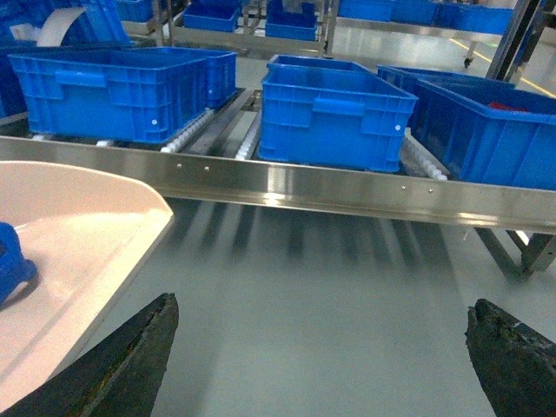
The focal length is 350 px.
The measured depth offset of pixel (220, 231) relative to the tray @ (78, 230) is 83 cm.
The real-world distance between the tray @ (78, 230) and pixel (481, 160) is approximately 76 cm.
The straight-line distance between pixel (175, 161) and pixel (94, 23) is 92 cm.
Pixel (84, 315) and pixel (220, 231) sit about 90 cm from each other.
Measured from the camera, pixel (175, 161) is 71 cm away.
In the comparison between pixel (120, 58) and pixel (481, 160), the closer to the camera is pixel (481, 160).
